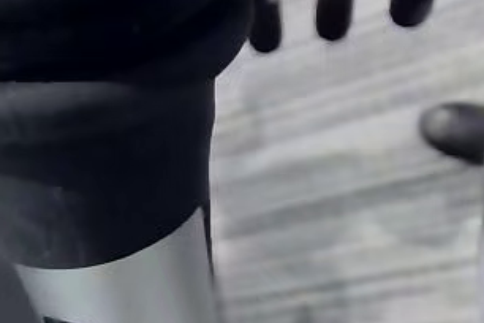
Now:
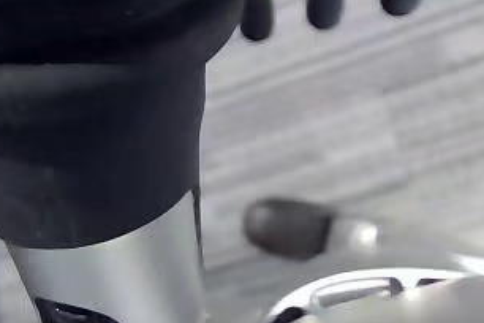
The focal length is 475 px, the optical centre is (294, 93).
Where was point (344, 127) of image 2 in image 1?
out of view
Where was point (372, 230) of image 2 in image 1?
out of view
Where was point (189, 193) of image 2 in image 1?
on the gripper
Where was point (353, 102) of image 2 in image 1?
out of view
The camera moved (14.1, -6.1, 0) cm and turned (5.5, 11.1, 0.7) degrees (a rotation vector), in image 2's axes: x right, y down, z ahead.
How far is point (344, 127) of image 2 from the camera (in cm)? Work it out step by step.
Same point in image 1: out of view, so can't triangulate
Depth: about 56.1 cm
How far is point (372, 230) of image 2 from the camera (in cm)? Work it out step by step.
Same point in image 1: out of view, so can't triangulate
Depth: about 53.0 cm
